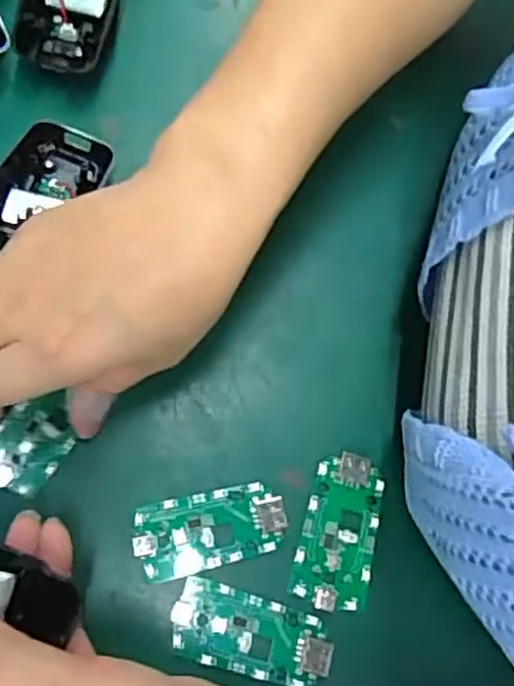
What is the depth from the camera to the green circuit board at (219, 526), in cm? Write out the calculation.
Edge pixels: (132, 552), (286, 510)
True size across the line of sight ≈ 6.7 cm
Apparent size = sqrt((286 - 132)^2 + (552 - 510)^2) = 160 px
Focal length ≈ 700 px
Depth = focal length * true size / apparent size = 700 * 6.7 / 160 = 29.3 cm
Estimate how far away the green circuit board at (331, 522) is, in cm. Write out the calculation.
Edge pixels: (359, 455), (320, 610)
True size across the line of sight ≈ 6.7 cm
Apparent size = sqrt((359 - 320)^2 + (610 - 455)^2) = 160 px
Depth = focal length * true size / apparent size = 700 * 6.7 / 160 = 29.3 cm
